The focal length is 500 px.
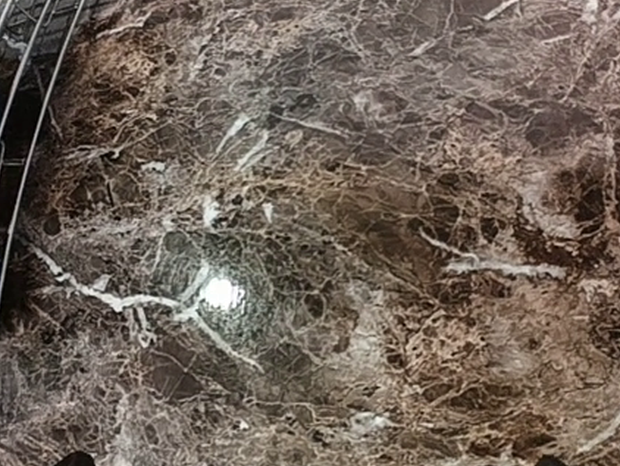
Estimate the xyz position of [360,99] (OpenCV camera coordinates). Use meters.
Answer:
(0.023, -0.061, 0.223)

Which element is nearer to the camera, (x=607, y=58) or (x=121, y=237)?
(x=607, y=58)

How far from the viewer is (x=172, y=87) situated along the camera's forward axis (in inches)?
10.43

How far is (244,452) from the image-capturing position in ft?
0.68

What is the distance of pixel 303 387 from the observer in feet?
0.67

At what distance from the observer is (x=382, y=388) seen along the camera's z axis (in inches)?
7.58

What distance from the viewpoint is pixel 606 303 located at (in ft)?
0.55

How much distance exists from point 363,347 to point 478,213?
0.232ft

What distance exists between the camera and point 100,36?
0.30 meters

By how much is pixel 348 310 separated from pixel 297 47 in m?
0.13

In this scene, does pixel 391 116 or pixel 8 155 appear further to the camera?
pixel 8 155

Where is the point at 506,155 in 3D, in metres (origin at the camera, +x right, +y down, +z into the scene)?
(0.081, -0.032, 0.195)

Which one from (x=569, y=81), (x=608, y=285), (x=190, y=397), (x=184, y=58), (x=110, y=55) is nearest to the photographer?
(x=608, y=285)

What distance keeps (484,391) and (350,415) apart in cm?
5.4

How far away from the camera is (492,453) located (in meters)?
0.17

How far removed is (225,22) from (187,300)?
0.15m

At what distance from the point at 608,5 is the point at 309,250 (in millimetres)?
182

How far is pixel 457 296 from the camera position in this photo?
0.19 metres

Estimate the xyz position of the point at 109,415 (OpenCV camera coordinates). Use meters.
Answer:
(-0.104, 0.094, 0.235)

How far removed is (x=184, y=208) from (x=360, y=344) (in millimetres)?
110

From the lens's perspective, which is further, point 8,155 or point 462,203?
point 8,155

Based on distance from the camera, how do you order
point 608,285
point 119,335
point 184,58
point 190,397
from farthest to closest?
point 184,58
point 119,335
point 190,397
point 608,285

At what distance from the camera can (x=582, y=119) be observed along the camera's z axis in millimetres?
186
